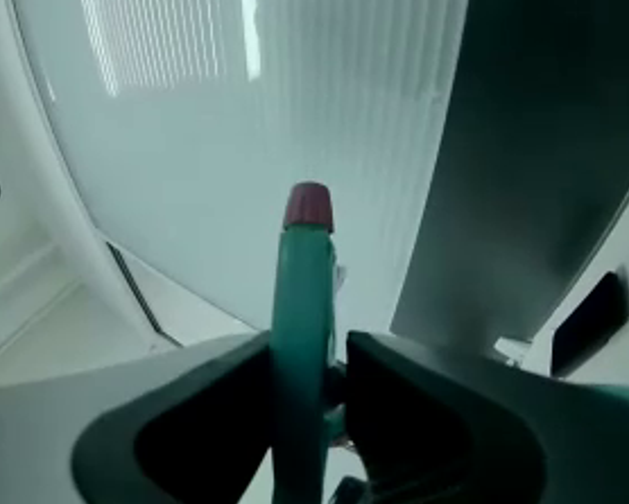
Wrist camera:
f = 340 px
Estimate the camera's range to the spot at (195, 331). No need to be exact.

That's 65 in.

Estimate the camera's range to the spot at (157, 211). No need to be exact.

That's 39 in.

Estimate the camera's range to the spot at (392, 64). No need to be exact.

That's 16 in.

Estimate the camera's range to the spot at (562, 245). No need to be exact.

That's 16 in.

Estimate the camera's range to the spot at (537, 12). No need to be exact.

That's 10 in.

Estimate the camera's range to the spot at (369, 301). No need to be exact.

That's 30 in.

